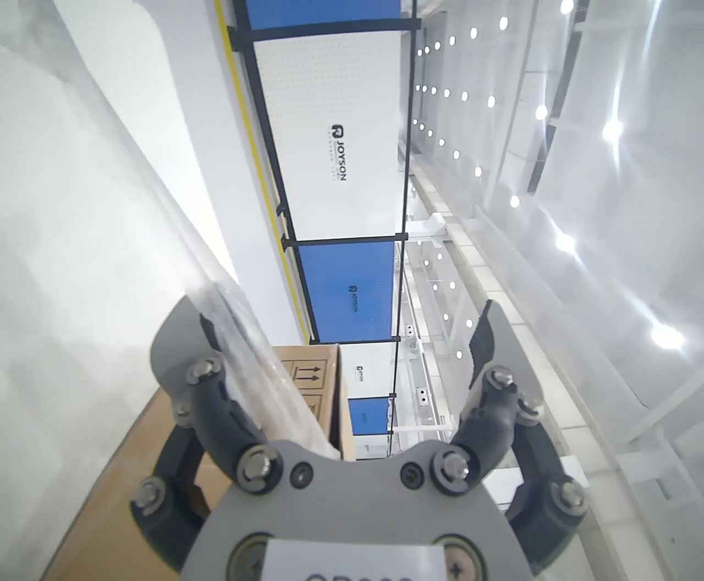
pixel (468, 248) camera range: 9.72 m
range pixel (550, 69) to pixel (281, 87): 8.35 m
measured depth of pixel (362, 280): 2.75 m
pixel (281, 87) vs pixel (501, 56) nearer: Pixel (281, 87)
